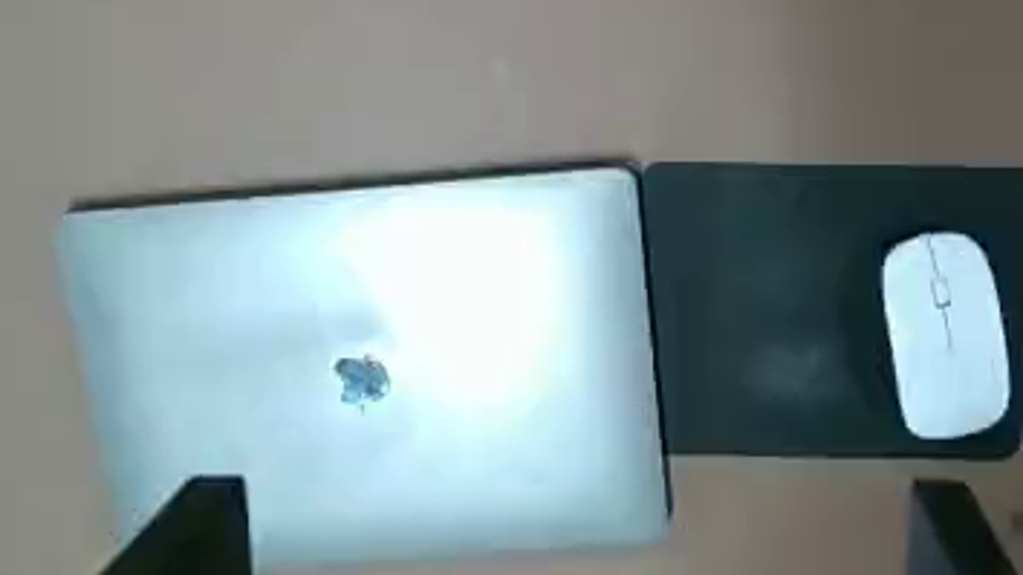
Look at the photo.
Prompt: how long is the thing, the laptop at 414,359
In centimetres, please. Tell me briefly.
Response: Tip to tip, the laptop at 414,359 measures about 30.7cm.

Prompt: Find the depth of the laptop at 414,359. In centimetres, please. Tell me briefly.
Response: The estimated depth of the laptop at 414,359 from the camera is 59.6cm.

